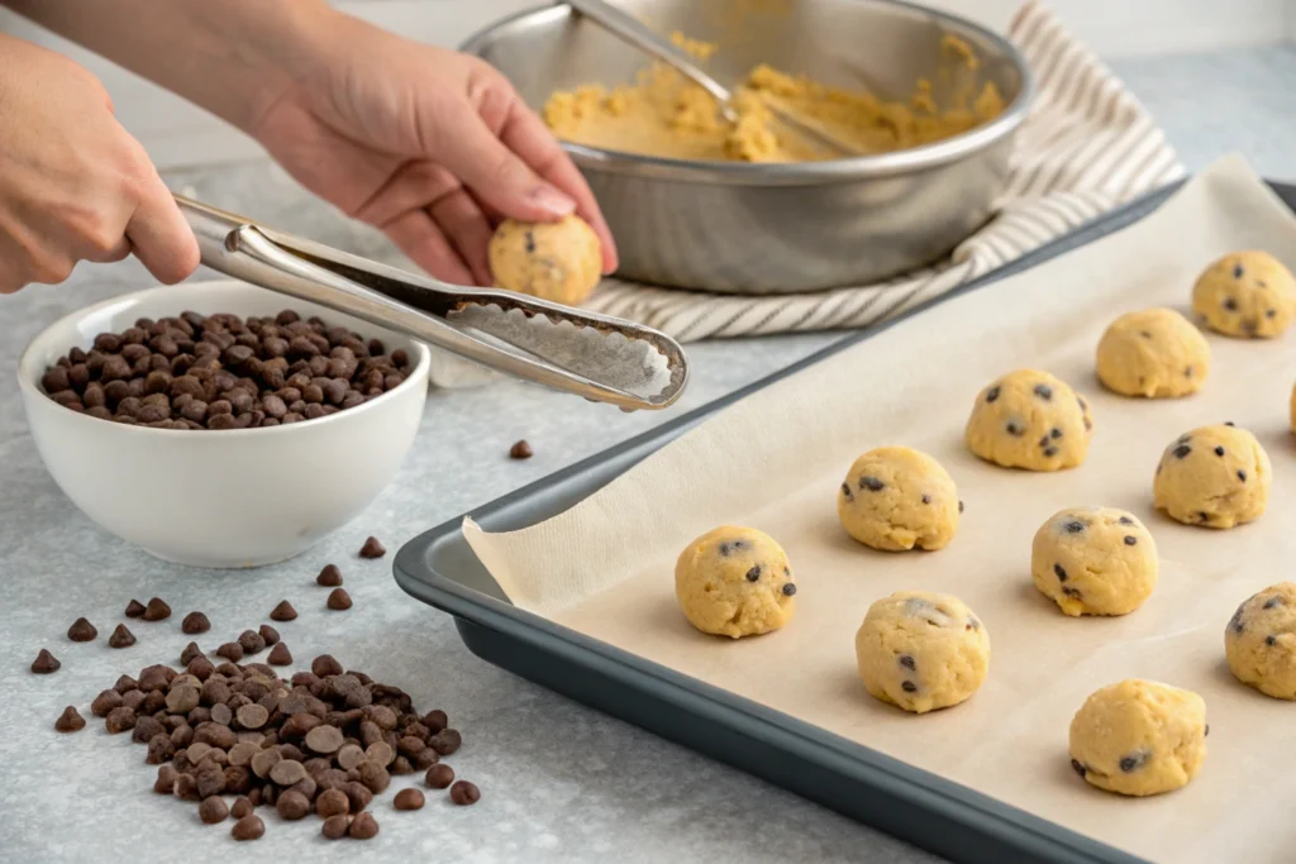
The range from the camera to the cookie dough ball located at (1139, 738) is 66.3 centimetres.
Of the metal tongs and the bowl rim located at (176, 290), the shallower in depth is the metal tongs.
The cookie dough ball located at (1139, 738) and the pile of chocolate chips located at (280, 743) sit about 25.7 centimetres from each other.
The estimated depth of the bowl of chocolate chips located at (220, 418) from the camera is 75.8 centimetres.
Between the metal tongs located at (454, 313) and the bowl rim located at (176, 290), the distance is 16.5 centimetres.
The image puts the pile of chocolate chips located at (280, 743) at a depth of 69.5 centimetres.
